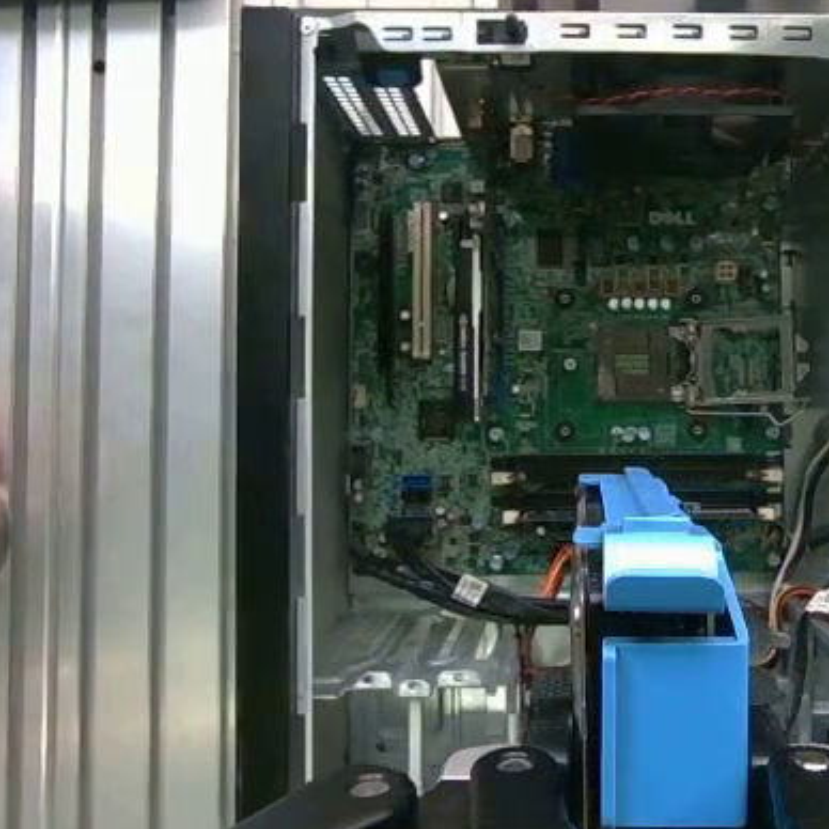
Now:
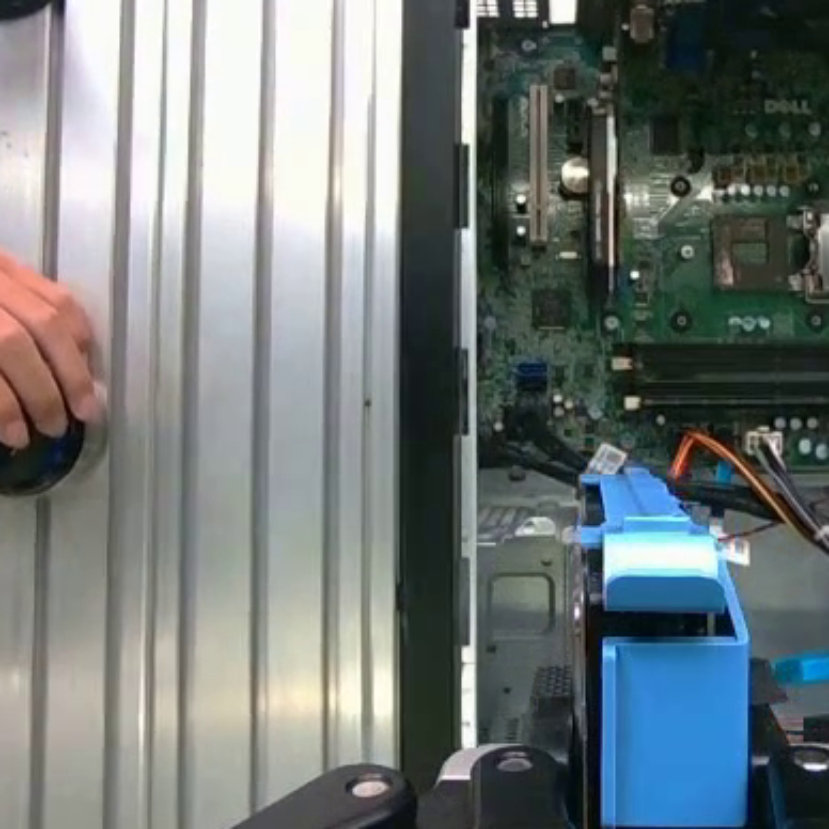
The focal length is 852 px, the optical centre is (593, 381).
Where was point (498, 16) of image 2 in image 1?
[383, 134]
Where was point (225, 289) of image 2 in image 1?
[123, 396]
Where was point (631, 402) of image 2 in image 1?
[508, 517]
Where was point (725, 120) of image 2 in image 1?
[609, 232]
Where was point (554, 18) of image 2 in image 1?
[439, 134]
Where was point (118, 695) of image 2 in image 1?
[19, 792]
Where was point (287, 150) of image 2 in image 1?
[183, 259]
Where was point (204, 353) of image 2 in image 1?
[103, 459]
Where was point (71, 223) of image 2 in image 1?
out of view
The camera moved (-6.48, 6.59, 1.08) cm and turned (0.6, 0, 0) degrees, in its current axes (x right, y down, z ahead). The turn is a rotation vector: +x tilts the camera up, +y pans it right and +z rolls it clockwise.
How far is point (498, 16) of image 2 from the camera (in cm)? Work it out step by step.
Same point in image 1: (383, 134)
Lens distortion: small
Corrected for the turn = (383, 134) rotated by (-0.6, 0, 0) degrees = (384, 144)
Disparity in y = 144 - 16 = 128 px
Pixels from centre = 144 - 381 = -237 px
Depth = (focal length * move down - pixels from centre * move ahead) / disparity = (852 * 6.59 - (-237) * 1.08) / 128 = (5614.68 - (-255.96)) / 128 = 5870.64 / 128 = 45.9 cm
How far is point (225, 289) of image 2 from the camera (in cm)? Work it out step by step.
Same point in image 1: (123, 396)
Lens distortion: small
Corrected for the turn = (123, 396) rotated by (-0.6, 0, 0) degrees = (123, 405)
Disparity in y = 405 - 289 = 116 px
Pixels from centre = 405 - 381 = 24 px
Depth = (focal length * move down - pixels from centre * move ahead) / disparity = (852 * 6.59 - 24 * 1.08) / 116 = (5614.68 - 25.92) / 116 = 5588.76 / 116 = 48.2 cm
